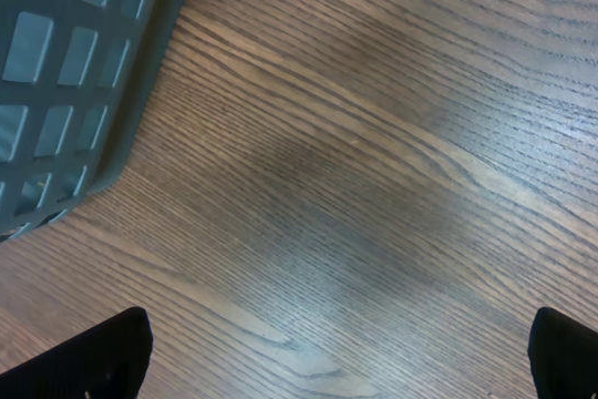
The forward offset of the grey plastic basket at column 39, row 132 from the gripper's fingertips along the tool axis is 8.5 cm.
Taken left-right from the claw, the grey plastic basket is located 13.2 cm to the left.
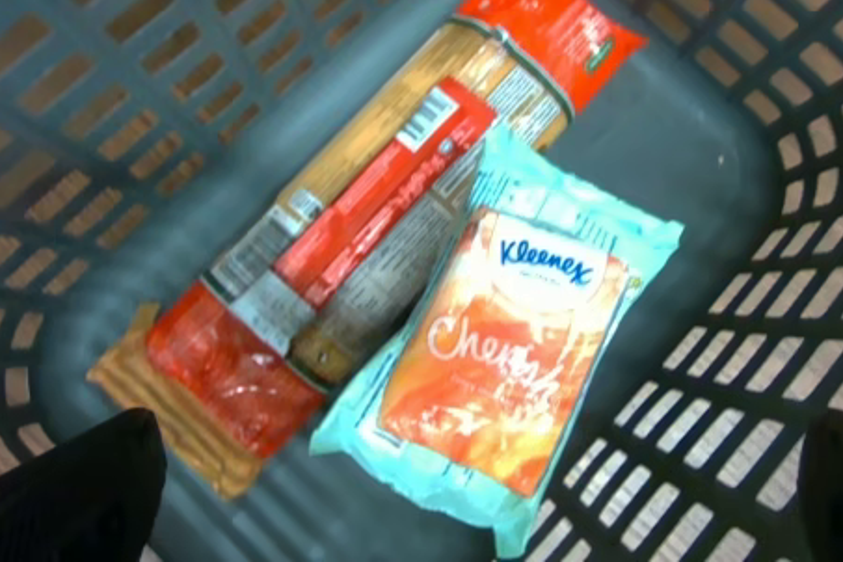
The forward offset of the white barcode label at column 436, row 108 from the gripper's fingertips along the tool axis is 21.5 cm.
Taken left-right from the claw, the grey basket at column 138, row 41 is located 12.0 cm to the left.
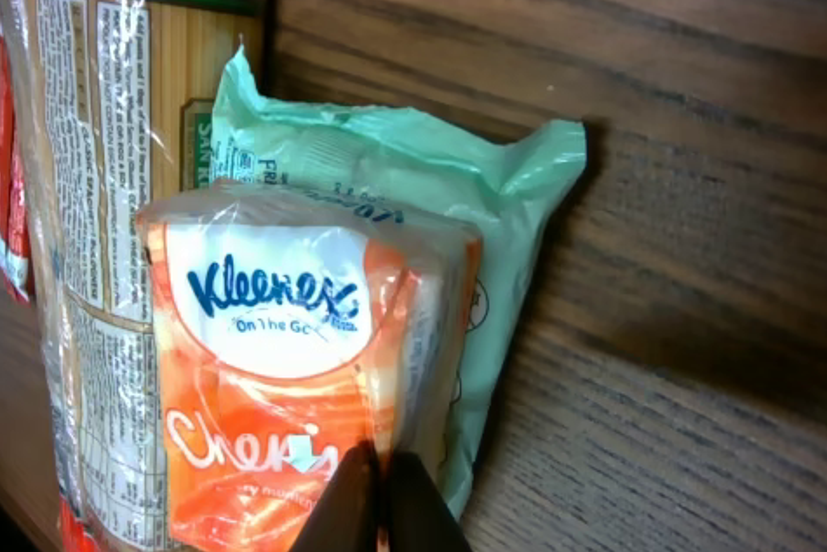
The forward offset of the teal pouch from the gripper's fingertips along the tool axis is 3.0 cm.
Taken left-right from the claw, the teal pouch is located 0.2 cm to the left.
